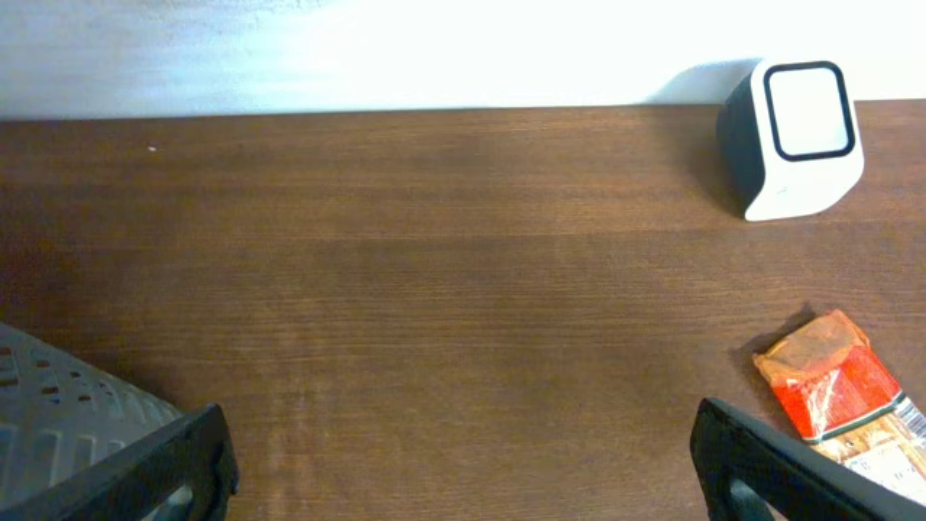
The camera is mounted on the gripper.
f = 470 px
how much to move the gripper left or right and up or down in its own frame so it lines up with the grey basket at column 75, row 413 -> 18.2 centimeters left, 8.7 centimeters down
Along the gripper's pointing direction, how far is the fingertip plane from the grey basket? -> roughly 9.3 centimeters
